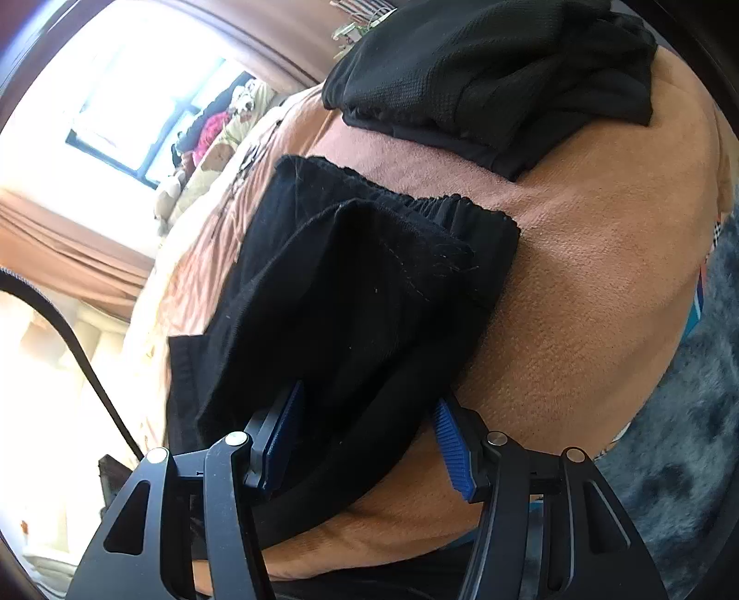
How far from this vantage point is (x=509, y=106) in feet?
0.26

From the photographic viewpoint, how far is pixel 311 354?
0.317 feet

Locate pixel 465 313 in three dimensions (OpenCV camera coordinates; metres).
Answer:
(0.031, 0.000, 0.087)

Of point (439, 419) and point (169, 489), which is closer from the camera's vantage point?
point (169, 489)

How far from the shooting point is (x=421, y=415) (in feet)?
0.29

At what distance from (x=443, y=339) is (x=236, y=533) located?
0.08m

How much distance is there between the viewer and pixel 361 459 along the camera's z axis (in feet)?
0.30

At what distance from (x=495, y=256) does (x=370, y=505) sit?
4.01 inches

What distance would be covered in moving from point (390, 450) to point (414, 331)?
0.04 metres

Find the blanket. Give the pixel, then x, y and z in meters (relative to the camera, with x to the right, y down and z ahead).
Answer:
(578, 277), at (0.070, -0.011, 0.076)

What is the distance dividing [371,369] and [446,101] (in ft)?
0.35

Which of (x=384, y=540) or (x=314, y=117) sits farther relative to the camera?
(x=314, y=117)

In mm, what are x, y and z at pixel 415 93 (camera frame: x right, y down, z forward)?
(23, -96, 100)

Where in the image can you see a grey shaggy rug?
[684,438]

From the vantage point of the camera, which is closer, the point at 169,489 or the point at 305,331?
the point at 169,489

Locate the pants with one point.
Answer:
(370,286)

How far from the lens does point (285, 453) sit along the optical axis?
0.08 meters

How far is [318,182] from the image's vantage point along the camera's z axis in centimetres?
12.7

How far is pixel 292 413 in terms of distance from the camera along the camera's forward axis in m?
0.09

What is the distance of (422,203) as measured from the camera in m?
0.10
